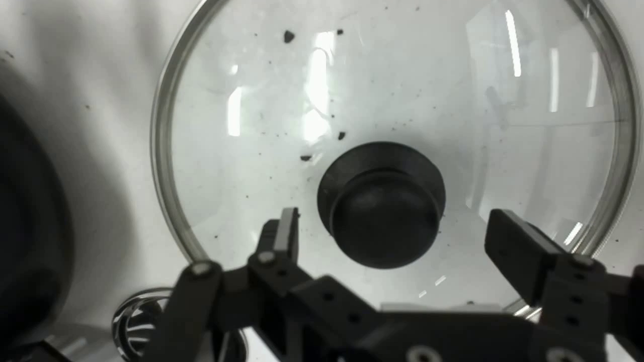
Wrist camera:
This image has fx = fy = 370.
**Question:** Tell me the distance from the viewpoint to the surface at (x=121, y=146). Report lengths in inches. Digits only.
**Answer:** 8.9

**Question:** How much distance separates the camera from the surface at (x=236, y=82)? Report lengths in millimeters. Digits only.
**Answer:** 209

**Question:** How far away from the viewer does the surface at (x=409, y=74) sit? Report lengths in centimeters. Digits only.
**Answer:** 20.2

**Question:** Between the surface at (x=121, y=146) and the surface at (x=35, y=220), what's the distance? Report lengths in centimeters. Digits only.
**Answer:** 6.1

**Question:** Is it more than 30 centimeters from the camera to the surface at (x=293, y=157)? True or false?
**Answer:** False.

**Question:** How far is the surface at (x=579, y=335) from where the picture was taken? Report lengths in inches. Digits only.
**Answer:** 3.1

